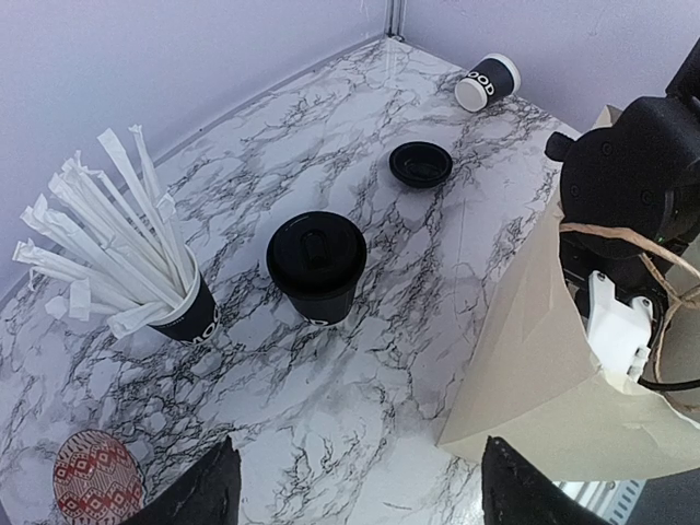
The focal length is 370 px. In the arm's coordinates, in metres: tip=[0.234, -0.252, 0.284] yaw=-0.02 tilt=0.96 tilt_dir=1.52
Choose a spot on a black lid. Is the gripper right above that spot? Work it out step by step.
Black lid: at (317, 251)
Where the gripper would land: (353, 464)
Offset right in the image ≈ -0.029 m
Offset up in the image ≈ 0.171 m
Image right, in the arm's axes = (cos(yaw), sin(yaw)) = (cos(-0.02), sin(-0.02)) = (1.000, -0.020)
Image up, in the arm's axes = (-sin(yaw), cos(yaw)) = (0.020, 1.000)
Move = offset right × image right + offset up × image up = -0.029 × (1.000, -0.020) + 0.171 × (0.020, 1.000) = (-0.026, 0.172) m
Goal = tip + move = (0.234, -0.252) + (-0.026, 0.172) = (0.208, -0.080) m
Length of the move = √((-0.026)² + 0.172²) = 0.174 m
Lined up (within 0.02 m)? 0.174 ≥ 0.02, so no
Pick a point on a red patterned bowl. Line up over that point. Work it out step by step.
Red patterned bowl: at (98, 487)
Where the gripper would land: (353, 464)
Offset right in the image ≈ -0.281 m
Offset up in the image ≈ -0.059 m
Image right, in the arm's axes = (cos(yaw), sin(yaw)) = (cos(-0.02), sin(-0.02)) = (1.000, -0.020)
Image up, in the arm's axes = (-sin(yaw), cos(yaw)) = (0.020, 1.000)
Move = offset right × image right + offset up × image up = -0.281 × (1.000, -0.020) + (-0.059) × (0.020, 1.000) = (-0.282, -0.053) m
Goal = tip + move = (0.234, -0.252) + (-0.282, -0.053) = (-0.048, -0.305) m
Length of the move = √((-0.282)² + (-0.053)²) = 0.287 m
Lined up before the move (within 0.02 m)? 0.287 ≥ 0.02, so no
